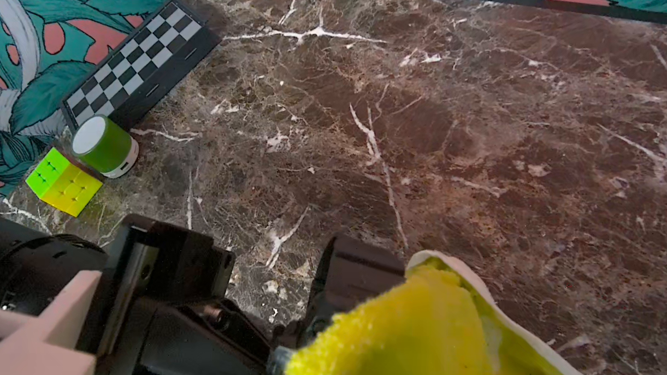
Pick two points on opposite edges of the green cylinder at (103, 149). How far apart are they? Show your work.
True size ≈ 6.4 cm
Edges: (89, 169), (120, 127)
Apparent size = √((120 − 89)² + (169 − 127)²) = 52 px
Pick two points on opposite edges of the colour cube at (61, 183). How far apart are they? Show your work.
True size ≈ 5.8 cm
Edges: (47, 204), (75, 166)
Apparent size = √((75 − 47)² + (204 − 166)²) = 47 px
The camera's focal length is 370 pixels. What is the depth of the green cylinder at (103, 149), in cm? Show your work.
Distance from the camera = focal length × true size / apparent size = 370 × 6.4 / 52 = 45.5 cm
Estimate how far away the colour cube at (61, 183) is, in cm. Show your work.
Distance from the camera = focal length × true size / apparent size = 370 × 5.8 / 47 = 45.7 cm
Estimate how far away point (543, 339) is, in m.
0.26
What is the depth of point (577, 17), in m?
0.36
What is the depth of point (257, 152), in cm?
43.5
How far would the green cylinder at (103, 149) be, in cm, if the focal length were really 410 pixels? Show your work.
Distance from the camera = focal length × true size / apparent size = 410 × 6.4 / 52 = 50.5 cm
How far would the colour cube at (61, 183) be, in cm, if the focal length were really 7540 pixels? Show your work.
Distance from the camera = focal length × true size / apparent size = 7540 × 5.8 / 47 = 930.5 cm
